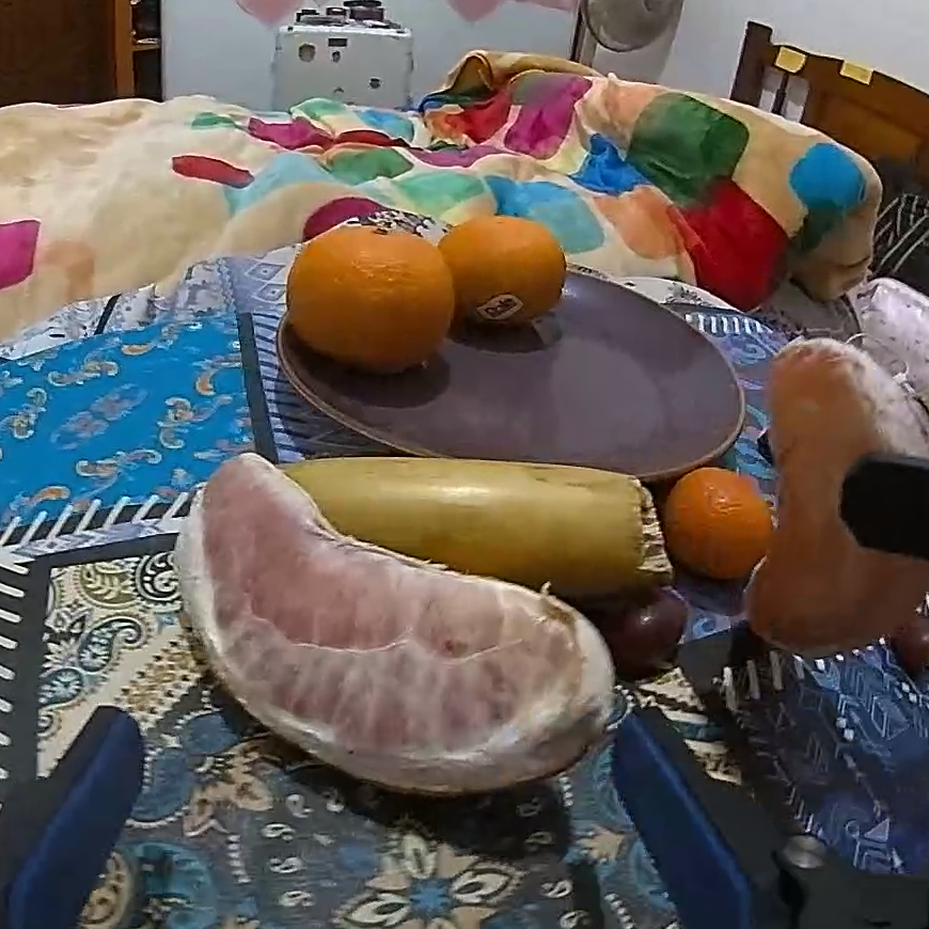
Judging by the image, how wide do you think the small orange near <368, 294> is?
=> around 6.4 cm
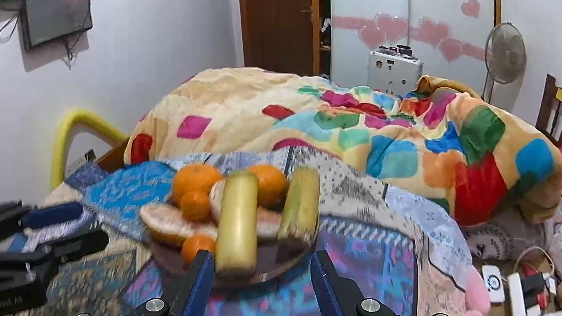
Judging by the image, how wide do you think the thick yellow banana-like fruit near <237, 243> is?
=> around 3.5 cm
